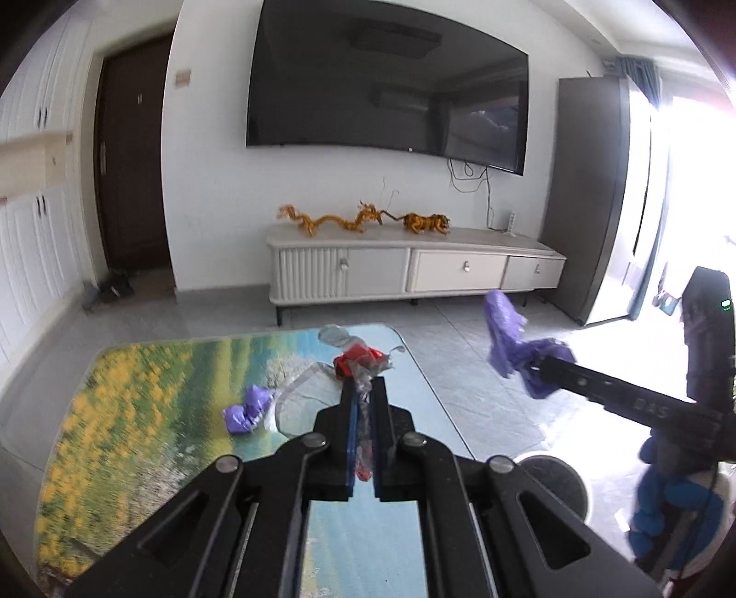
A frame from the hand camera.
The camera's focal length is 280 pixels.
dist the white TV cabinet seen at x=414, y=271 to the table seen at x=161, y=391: 46 inches
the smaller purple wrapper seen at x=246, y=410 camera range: 11 inches
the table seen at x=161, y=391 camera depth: 13 inches
